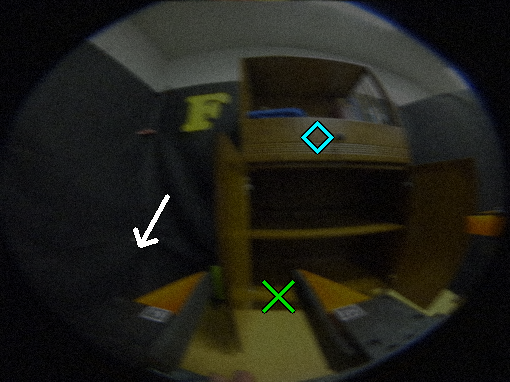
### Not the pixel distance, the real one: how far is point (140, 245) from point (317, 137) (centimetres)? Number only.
107.3

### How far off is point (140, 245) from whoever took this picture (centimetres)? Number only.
79.2

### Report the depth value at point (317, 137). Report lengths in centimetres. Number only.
45.0

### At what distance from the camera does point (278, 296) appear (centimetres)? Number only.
52.1

